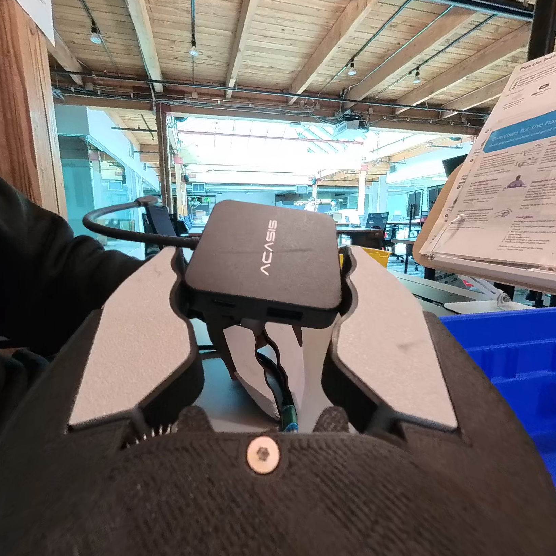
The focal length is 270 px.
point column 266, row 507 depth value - 0.046 m
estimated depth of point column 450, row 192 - 0.558 m
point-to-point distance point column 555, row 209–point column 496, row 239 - 0.073 m
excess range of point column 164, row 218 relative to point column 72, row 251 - 1.228 m
